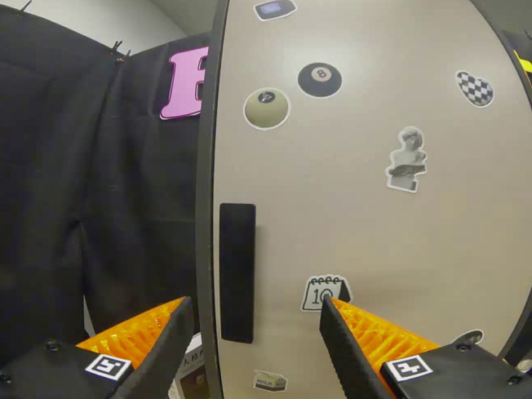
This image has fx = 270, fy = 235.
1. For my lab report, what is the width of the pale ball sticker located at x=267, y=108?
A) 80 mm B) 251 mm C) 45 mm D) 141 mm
C)
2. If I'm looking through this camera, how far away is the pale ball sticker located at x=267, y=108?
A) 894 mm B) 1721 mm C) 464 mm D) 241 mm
D)
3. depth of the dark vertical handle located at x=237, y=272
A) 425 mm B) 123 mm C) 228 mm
C)
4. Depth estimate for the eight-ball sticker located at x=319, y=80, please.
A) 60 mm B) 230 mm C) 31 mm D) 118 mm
B)
